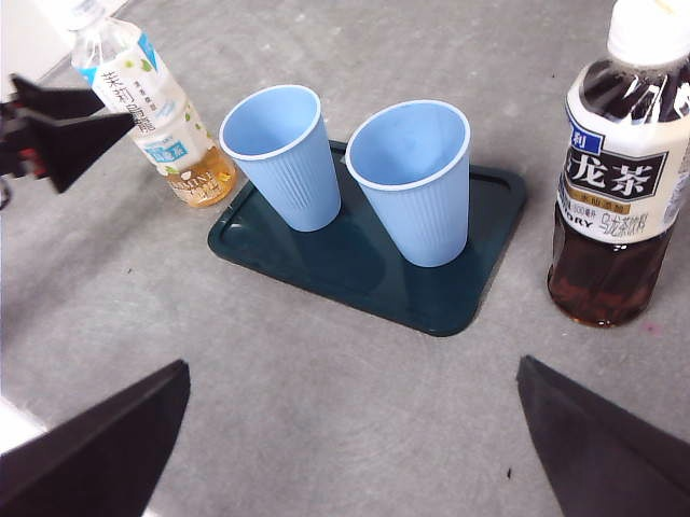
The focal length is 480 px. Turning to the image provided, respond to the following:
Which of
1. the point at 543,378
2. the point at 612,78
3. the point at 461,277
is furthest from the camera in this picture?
the point at 461,277

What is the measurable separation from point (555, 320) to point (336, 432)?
0.17 m

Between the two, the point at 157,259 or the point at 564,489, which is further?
the point at 157,259

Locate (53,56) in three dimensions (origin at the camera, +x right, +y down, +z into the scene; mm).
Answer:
(-511, -342, 828)

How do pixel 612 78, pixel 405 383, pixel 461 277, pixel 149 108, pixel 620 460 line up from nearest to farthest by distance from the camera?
pixel 620 460 → pixel 612 78 → pixel 405 383 → pixel 461 277 → pixel 149 108

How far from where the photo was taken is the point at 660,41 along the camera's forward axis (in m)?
0.19

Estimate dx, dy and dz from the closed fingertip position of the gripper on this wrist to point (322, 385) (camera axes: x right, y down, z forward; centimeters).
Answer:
(-2.4, 6.6, 24.0)

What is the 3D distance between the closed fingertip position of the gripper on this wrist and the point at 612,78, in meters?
0.17

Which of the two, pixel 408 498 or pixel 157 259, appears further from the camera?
pixel 157 259

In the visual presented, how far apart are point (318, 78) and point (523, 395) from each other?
545 mm

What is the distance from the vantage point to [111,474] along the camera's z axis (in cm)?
9.0

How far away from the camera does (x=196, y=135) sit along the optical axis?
18.38 inches

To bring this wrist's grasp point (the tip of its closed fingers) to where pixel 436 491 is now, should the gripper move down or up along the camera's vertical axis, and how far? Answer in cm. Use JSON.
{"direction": "down", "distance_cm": 11.6}

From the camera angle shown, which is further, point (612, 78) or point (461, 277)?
point (461, 277)

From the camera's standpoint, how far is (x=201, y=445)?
1.192 feet

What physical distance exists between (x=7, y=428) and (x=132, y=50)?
0.34 m

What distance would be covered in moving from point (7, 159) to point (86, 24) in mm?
122

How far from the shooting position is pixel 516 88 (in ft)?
1.60

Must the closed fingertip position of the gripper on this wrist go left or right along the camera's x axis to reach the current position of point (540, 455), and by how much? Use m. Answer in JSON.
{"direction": "right", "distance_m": 0.041}

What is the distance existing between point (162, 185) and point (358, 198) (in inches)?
9.68

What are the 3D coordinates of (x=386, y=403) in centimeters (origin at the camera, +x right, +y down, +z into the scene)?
(2.3, 10.3, 34.2)

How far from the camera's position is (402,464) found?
0.32 meters

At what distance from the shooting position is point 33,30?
2.613ft

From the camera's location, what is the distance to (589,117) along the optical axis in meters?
0.21

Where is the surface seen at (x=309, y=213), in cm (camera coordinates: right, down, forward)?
(-3.9, -3.8, 42.8)

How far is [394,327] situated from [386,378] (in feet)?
0.13

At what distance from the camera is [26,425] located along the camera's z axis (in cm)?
41.8
